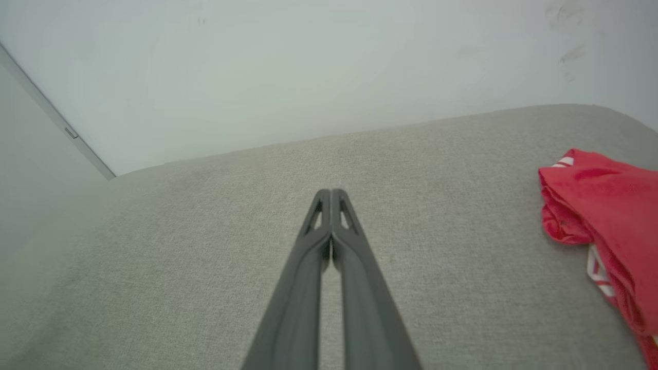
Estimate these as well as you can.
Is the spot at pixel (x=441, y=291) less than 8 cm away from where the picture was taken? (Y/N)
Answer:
N
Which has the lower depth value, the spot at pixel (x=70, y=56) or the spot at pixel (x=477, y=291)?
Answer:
spot at pixel (x=477, y=291)
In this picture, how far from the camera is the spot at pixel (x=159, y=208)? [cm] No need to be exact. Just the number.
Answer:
41
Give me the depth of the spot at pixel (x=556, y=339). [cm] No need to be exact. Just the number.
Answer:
16
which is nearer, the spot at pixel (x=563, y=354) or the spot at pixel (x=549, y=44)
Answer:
spot at pixel (x=563, y=354)
